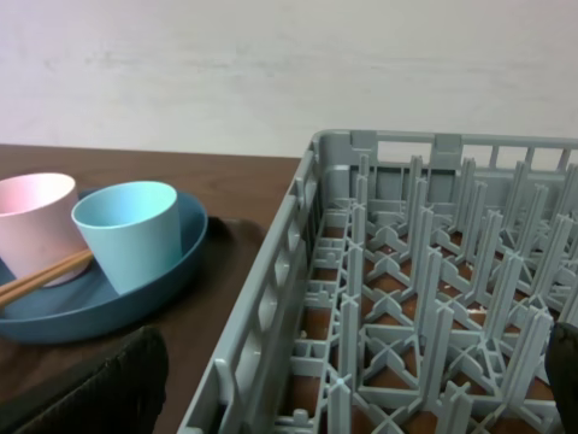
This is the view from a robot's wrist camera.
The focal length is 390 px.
Question: To reach the light blue cup, does the plate at pixel (31, 324) need to go left or right, judging by the image?
Answer: right

Question: Toward the pegged grey rack at pixel (430, 293): must the plate at pixel (31, 324) shift left or right in the frame?
Answer: right

Question: In the image, is the light blue cup up or down from the plate at pixel (31, 324)?
Answer: up

